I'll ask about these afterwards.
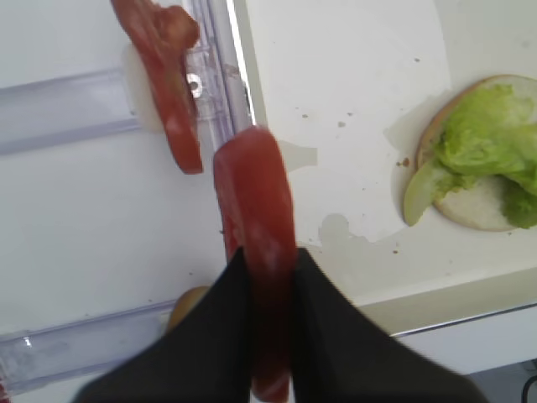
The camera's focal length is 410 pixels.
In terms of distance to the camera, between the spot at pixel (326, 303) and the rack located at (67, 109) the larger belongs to the rack located at (67, 109).
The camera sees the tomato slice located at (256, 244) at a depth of 102 millimetres.
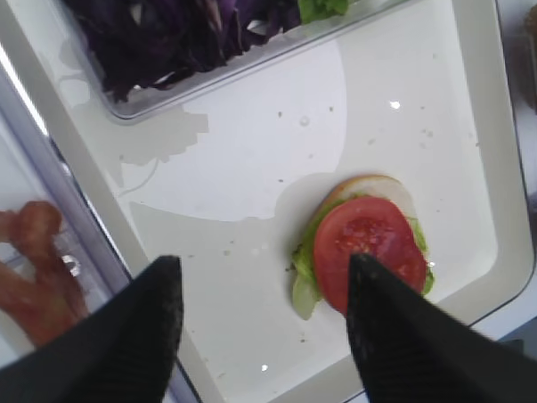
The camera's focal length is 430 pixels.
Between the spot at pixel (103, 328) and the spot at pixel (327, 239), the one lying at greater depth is the spot at pixel (327, 239).
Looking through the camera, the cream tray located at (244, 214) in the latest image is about 262 millimetres away.
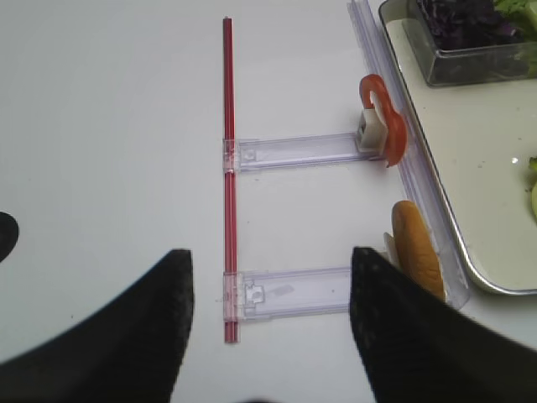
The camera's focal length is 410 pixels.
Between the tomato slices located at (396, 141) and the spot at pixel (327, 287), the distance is 135 millimetres.
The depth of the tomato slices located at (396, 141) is 348 millimetres.
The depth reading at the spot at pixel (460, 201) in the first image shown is 237 millimetres.
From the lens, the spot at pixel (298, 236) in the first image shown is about 250 millimetres away.
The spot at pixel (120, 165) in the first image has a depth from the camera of 233 millimetres.
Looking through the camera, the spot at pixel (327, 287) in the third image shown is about 333 millimetres away.
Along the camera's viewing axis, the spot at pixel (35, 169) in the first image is 229 millimetres out.
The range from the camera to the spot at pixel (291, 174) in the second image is 264 millimetres.
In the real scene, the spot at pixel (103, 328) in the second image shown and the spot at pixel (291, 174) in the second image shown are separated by 193 millimetres, point to point.
